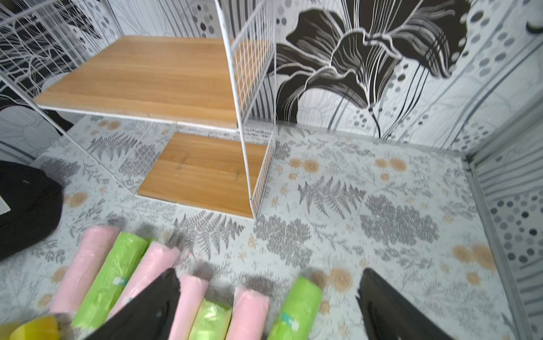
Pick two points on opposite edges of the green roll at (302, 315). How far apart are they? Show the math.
Physical size ~ 5.1 cm
Opposite edges: (282, 307), (314, 320)
Size in the image = sqrt((314 - 282)**2 + (320 - 307)**2) = 35 px
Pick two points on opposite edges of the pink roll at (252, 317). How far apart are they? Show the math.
Physical size ~ 5.3 cm
Opposite edges: (232, 313), (266, 320)
Size in the image = sqrt((266 - 232)**2 + (320 - 313)**2) = 35 px
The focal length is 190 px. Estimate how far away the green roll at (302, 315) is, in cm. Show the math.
Distance = focal length * physical size / size in the image = 190 * 5.1 / 35 = 27.7 cm
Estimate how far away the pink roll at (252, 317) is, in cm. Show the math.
Distance = focal length * physical size / size in the image = 190 * 5.3 / 35 = 28.8 cm
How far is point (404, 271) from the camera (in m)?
0.35
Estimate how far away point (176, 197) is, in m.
0.44
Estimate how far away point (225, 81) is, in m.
0.25
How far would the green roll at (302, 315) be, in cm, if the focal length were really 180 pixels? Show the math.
Distance = focal length * physical size / size in the image = 180 * 5.1 / 35 = 26.2 cm
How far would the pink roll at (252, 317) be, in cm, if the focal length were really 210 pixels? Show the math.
Distance = focal length * physical size / size in the image = 210 * 5.3 / 35 = 31.8 cm
